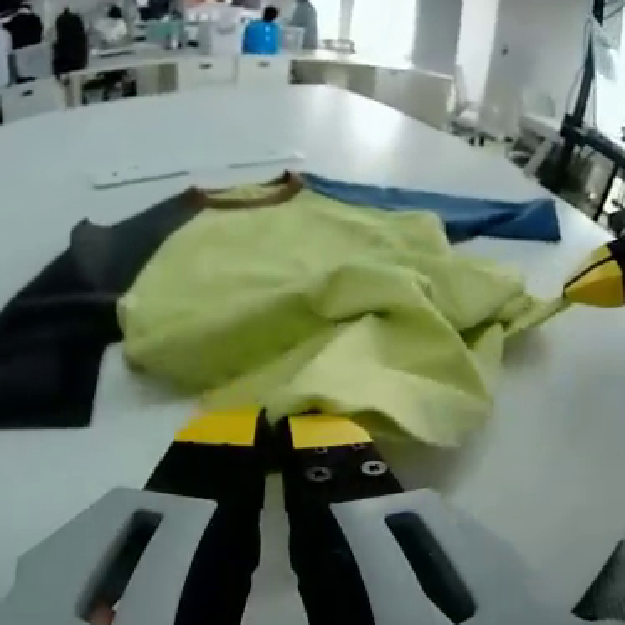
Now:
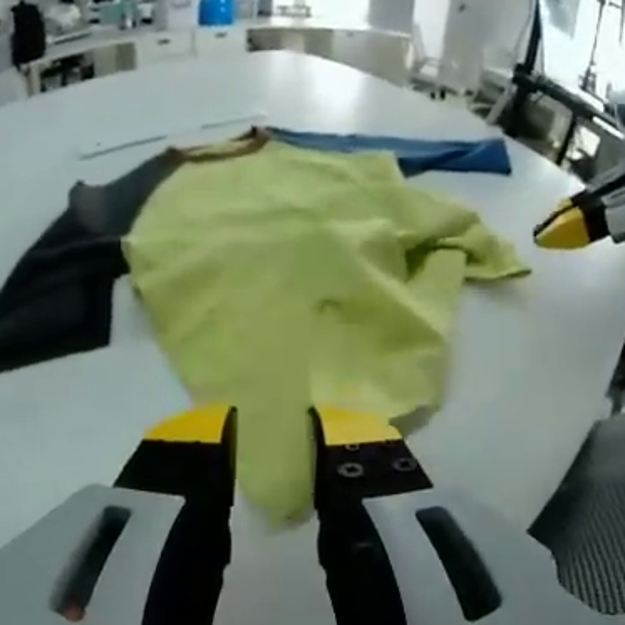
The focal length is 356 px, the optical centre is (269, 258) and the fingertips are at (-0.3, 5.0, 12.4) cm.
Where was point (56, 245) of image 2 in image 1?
[46, 293]
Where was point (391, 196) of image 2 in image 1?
[433, 269]
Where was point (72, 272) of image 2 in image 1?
[60, 328]
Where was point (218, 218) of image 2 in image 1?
[232, 284]
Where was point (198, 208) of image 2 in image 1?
[214, 266]
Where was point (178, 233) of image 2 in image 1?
[184, 298]
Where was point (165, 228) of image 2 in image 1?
[170, 289]
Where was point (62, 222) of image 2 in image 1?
[59, 264]
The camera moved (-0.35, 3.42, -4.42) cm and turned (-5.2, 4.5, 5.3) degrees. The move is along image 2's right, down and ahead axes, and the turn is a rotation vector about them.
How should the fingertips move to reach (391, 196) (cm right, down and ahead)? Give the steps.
Same point in image 1: (433, 269)
Lens distortion: too large to triangulate
Depth by eye ≈ 33.5 cm
Right of the camera ≈ 12.1 cm
Down from the camera ≈ -6.2 cm
Offset = (right, down, depth) - fingertips = (12.1, -6.2, 33.5) - (-0.3, 5.0, 12.4) = (12.4, -11.2, 21.1) cm
If I closed now, would that point be between the fingertips? no
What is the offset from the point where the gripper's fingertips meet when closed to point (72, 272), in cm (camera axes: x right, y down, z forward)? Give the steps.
Same point in image 1: (60, 328)
Lens distortion: too large to triangulate
Depth by eye ≈ 24.9 cm
Right of the camera ≈ -15.4 cm
Down from the camera ≈ 1.0 cm
Offset = (right, down, depth) - fingertips = (-15.4, 1.0, 24.9) - (-0.3, 5.0, 12.4) = (-15.1, -4.0, 12.5) cm
If I closed now, would that point be between the fingertips? no
